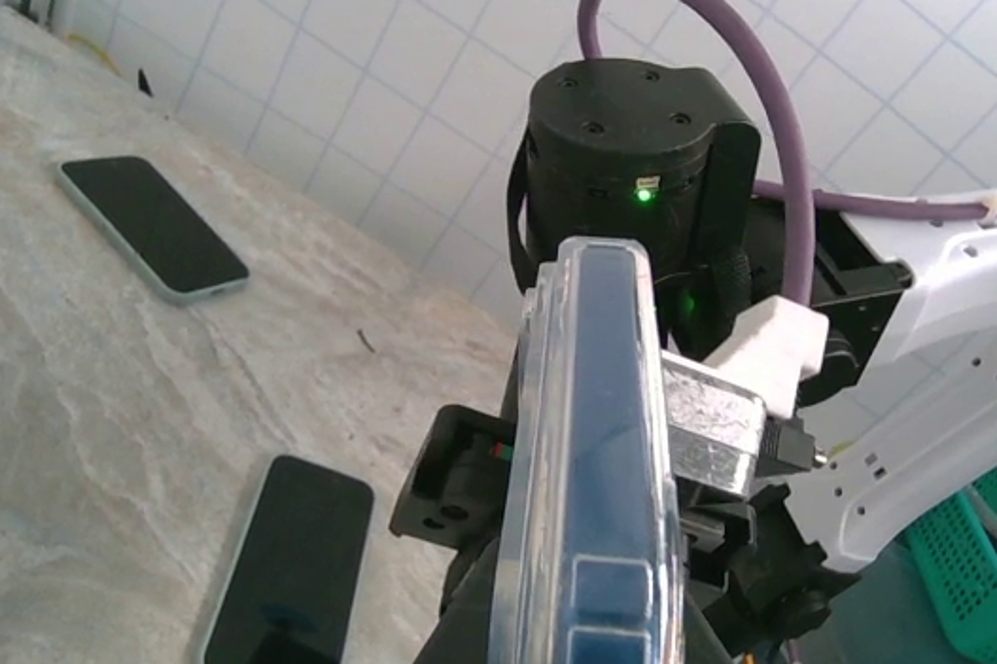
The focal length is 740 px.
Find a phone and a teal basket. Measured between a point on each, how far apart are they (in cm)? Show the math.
Phone: pixel (279, 630), depth ≈ 39.4 cm
Teal basket: pixel (988, 625), depth ≈ 73.1 cm
Offset in the image plane ≈ 59.4 cm
Depth offset = 73.1 - 39.4 = 33.7 cm
Total distance = √(offset in the image plane² + depth offset²) = √(59.4² + 33.7²) = 68.3 cm
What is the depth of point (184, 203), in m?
0.587
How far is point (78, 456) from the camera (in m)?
0.409
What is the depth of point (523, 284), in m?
0.254
